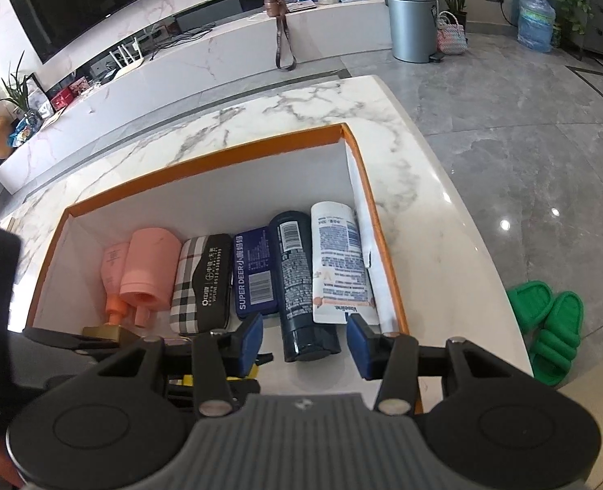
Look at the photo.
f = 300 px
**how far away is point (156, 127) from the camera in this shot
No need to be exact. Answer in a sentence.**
Its depth is about 145 centimetres.

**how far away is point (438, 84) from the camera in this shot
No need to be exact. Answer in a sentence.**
Its depth is about 116 centimetres.

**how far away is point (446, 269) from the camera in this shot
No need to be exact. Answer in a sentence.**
Its depth is about 26 centimetres.

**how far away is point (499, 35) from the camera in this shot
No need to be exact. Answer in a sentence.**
Its depth is about 148 centimetres.

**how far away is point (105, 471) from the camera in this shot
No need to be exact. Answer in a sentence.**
Its depth is about 3 centimetres.

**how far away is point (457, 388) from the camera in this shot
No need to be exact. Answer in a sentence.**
Its depth is about 6 centimetres.

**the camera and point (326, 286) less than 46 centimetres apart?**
Yes.

